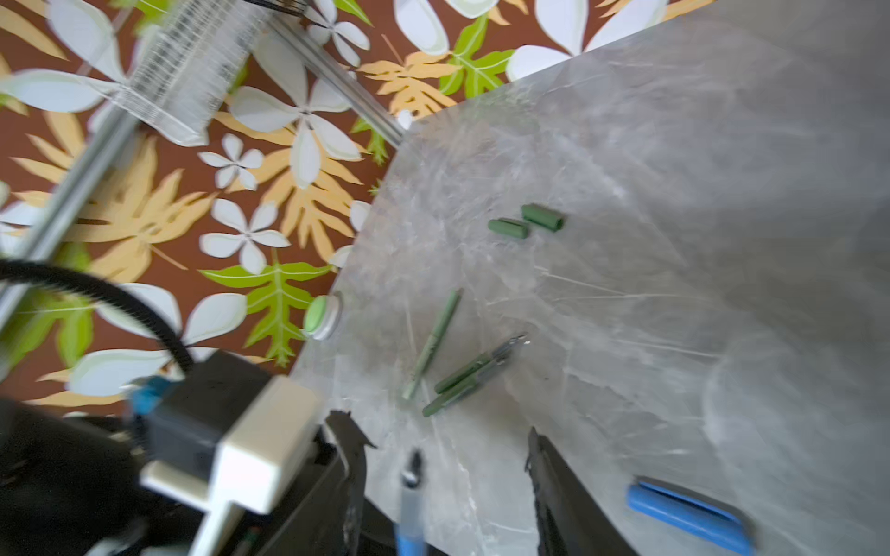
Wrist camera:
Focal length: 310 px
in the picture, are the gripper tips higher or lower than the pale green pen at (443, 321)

lower

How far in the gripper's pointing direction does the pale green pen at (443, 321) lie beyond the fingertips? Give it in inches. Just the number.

10.4

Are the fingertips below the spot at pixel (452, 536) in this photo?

no

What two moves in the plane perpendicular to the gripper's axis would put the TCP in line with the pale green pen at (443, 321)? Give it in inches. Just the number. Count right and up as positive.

[0.1, -5.3]

